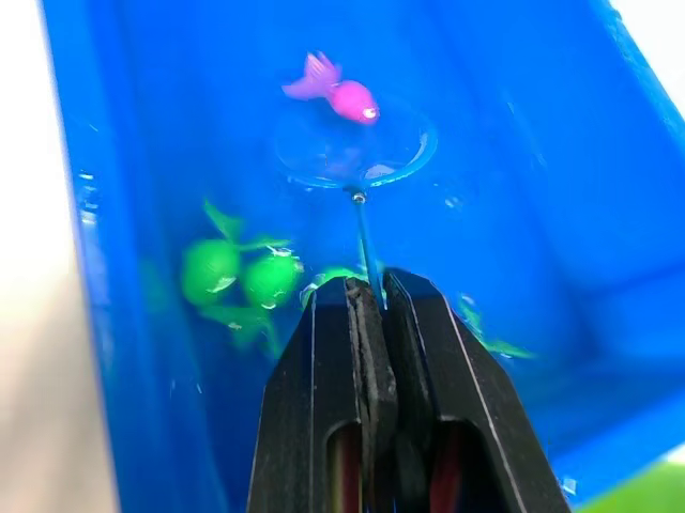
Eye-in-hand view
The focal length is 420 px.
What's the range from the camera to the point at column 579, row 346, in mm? ~176 mm
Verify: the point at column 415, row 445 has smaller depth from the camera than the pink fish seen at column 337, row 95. yes
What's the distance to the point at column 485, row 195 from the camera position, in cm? ~18.7 cm
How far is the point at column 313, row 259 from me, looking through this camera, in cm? ~15.8 cm
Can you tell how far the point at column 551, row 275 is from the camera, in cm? ~18.4 cm
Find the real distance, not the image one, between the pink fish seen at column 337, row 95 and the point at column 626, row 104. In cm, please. ~10.7 cm
